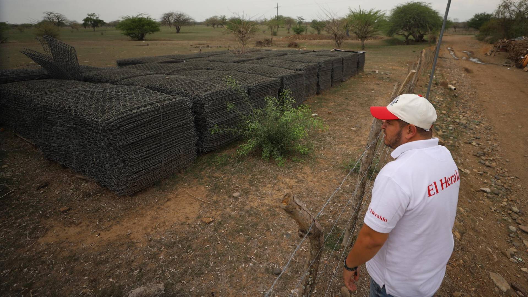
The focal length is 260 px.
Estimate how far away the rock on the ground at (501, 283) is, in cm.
247.9
